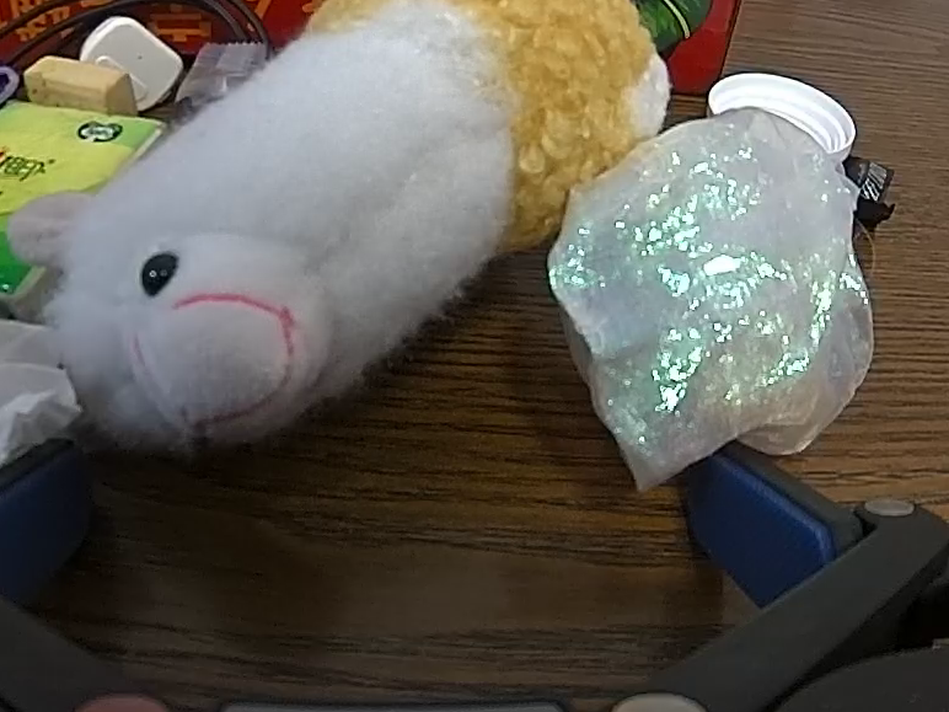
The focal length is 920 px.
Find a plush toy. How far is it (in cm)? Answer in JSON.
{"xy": [355, 174], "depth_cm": 12.5}
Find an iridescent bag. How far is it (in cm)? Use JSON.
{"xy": [724, 284], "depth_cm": 12.0}
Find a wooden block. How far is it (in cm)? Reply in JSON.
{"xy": [79, 87], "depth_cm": 22.8}
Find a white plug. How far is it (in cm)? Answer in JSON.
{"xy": [134, 57], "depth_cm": 24.3}
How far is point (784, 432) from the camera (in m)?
0.12
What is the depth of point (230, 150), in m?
0.13
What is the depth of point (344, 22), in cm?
13.4
